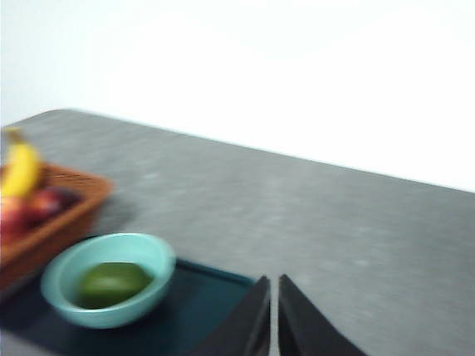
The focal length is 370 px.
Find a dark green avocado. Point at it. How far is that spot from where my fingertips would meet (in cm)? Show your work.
Where the fingertips would meet: pixel (275, 287), depth ≈ 12.3 cm
Dark green avocado: pixel (114, 282), depth ≈ 39.5 cm
Forward = object depth − fingertip depth = 39.5 − 12.3 = 27.2 cm
Right of the fingertips ≈ -16.7 cm
Down from the fingertips ≈ 5.9 cm
Total distance = √(forward² + right² + down²) = √(27.2² + (-16.7)² + 5.9²) = 32.5 cm
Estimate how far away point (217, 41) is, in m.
0.708
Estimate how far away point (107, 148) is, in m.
0.760
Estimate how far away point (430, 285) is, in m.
0.483
